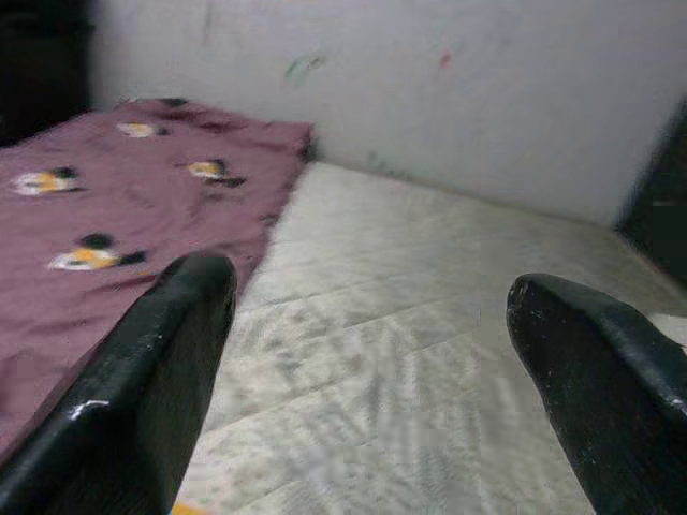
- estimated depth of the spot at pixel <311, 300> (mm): 765
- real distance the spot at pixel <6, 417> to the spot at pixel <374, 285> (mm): 587
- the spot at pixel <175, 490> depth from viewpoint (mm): 75
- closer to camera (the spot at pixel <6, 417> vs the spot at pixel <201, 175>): spot at pixel <6, 417>
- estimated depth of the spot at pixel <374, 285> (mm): 849
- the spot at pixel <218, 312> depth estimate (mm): 88
